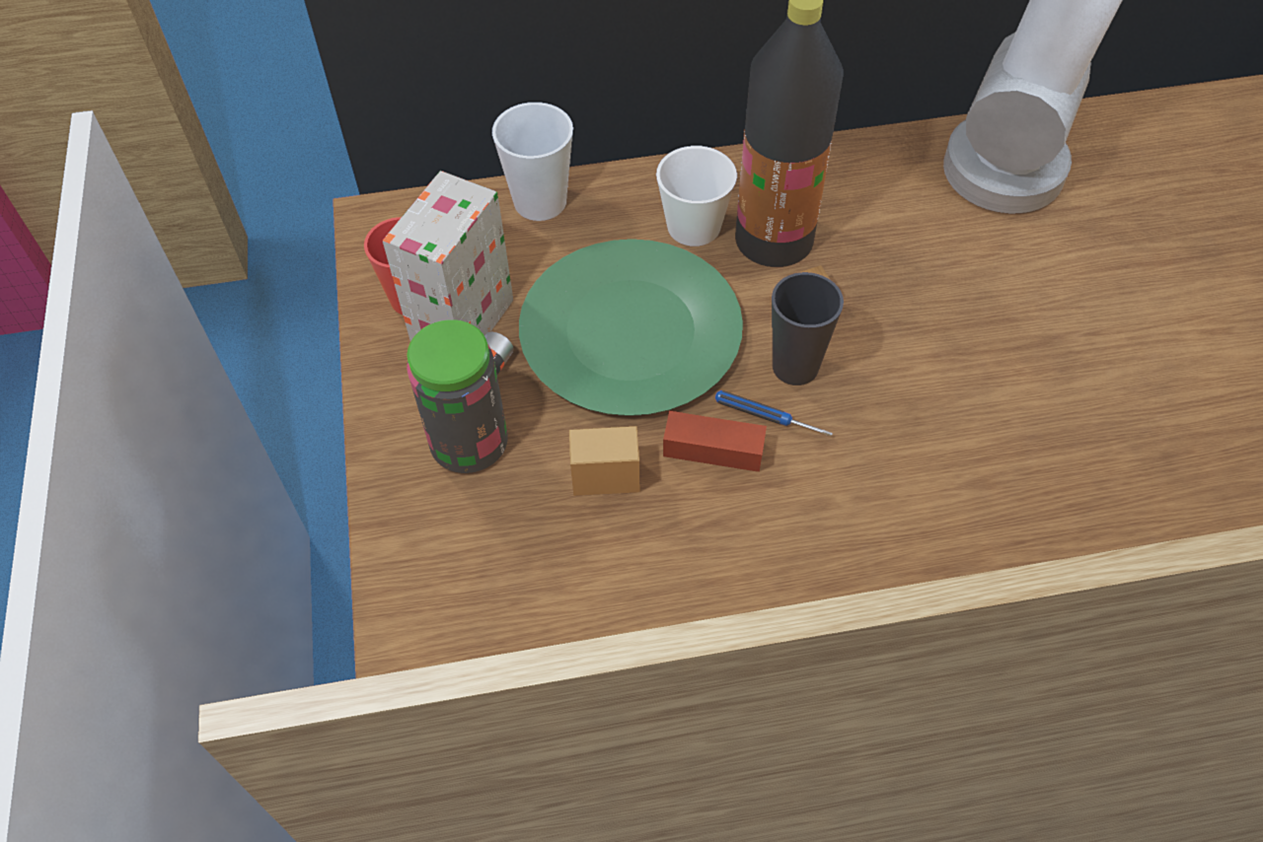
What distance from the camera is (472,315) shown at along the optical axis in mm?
1172

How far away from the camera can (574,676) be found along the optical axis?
61.9 centimetres

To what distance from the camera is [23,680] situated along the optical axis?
0.86 m

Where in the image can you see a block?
(713, 441)

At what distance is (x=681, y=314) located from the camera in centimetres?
123.6

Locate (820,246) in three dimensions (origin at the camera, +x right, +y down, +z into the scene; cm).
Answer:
(21.0, -19.3, 129.2)

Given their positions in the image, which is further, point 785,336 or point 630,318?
point 630,318

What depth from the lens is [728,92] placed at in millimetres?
1672

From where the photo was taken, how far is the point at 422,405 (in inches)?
41.30

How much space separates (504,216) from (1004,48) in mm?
579

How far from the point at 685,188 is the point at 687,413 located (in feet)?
1.00

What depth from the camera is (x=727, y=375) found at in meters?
1.20

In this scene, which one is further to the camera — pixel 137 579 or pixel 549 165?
pixel 549 165

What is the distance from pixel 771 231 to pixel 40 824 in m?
0.85

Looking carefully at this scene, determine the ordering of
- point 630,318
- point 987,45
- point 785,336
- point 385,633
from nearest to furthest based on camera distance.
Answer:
point 385,633 → point 785,336 → point 630,318 → point 987,45

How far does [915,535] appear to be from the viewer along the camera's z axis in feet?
3.58

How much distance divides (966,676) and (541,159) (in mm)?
727

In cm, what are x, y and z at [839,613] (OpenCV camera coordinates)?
(11.4, 10.6, 63.8)
